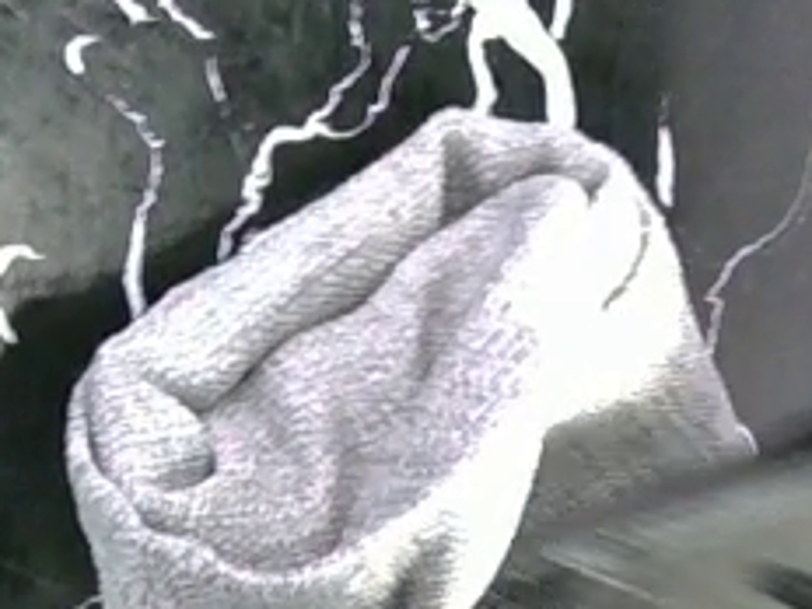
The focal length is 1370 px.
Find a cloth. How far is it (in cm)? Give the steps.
Position in the image: (453, 358)
Edge pixels: (103, 593), (666, 239)
Size in pixels = sqrt((666 - 103)^2 + (593 - 239)^2) = 665 px
Real size: about 7.1 cm
Depth = focal length * real size / size in pixels = 1370 * 7.1 / 665 = 14.6 cm
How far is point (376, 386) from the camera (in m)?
0.139
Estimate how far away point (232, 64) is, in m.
0.141
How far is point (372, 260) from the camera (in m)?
0.148
